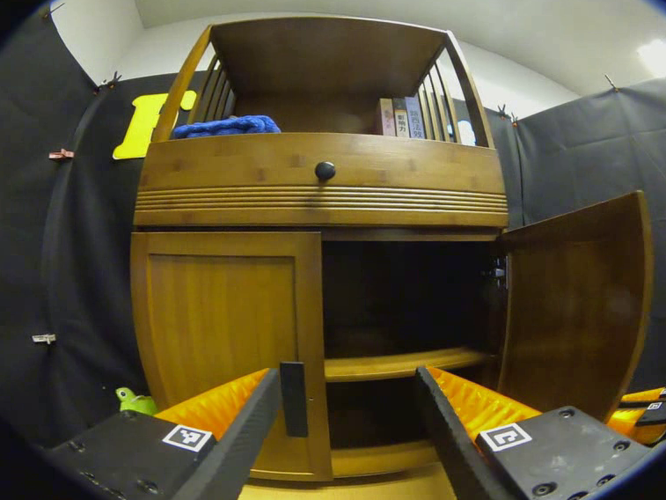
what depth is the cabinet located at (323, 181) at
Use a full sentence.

Seen from the camera, the cabinet located at (323, 181) lies at a depth of 37.2 cm.

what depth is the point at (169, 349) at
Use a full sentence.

Seen from the camera, the point at (169, 349) lies at a depth of 34.9 cm.

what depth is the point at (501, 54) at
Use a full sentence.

Seen from the camera, the point at (501, 54) lies at a depth of 120.8 cm.

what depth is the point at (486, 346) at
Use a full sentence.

Seen from the camera, the point at (486, 346) lies at a depth of 41.0 cm.

